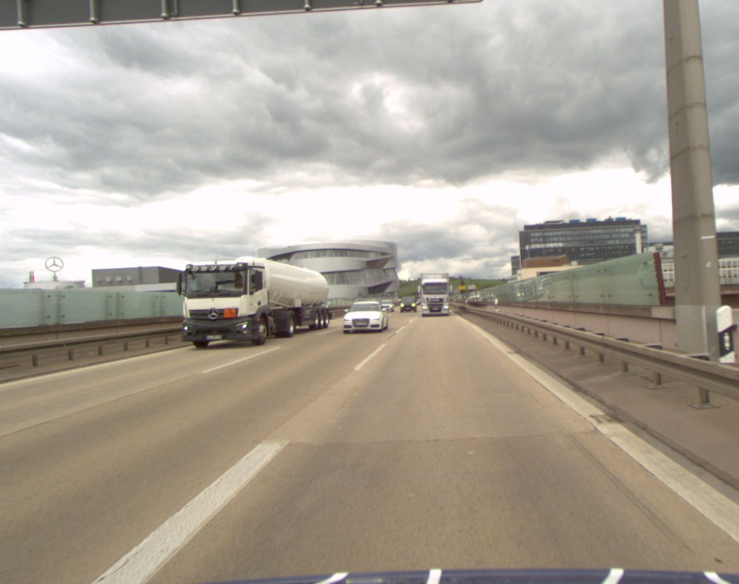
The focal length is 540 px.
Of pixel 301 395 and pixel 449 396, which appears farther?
pixel 301 395

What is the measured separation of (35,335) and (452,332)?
13.7 m

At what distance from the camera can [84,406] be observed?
9854 mm

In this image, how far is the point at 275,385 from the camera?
10935 mm

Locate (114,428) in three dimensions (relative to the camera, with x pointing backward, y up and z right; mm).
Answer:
(-7918, -1886, -3442)

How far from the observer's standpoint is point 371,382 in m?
10.7

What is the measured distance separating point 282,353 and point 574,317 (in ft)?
29.6

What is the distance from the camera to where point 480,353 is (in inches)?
551

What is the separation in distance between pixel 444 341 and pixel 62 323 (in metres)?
11.8

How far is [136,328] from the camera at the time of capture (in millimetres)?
21194

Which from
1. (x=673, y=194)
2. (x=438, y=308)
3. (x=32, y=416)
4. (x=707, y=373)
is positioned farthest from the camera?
(x=438, y=308)

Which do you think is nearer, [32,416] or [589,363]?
[32,416]

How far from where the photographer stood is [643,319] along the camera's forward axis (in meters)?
9.55

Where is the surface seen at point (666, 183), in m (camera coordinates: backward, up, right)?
(-7.89, 1.70, 4.69)

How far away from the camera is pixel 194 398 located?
9.95 meters

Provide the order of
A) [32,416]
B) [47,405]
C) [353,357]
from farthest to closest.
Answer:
1. [353,357]
2. [47,405]
3. [32,416]

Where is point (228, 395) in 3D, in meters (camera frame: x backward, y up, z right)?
(-10.10, -1.87, -2.46)

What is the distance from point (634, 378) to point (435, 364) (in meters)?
5.34

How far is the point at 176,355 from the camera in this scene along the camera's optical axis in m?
18.1

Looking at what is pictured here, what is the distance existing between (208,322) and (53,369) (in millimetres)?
4788

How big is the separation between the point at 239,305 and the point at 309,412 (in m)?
11.1

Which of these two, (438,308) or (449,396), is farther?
(438,308)

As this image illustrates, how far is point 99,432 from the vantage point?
304 inches
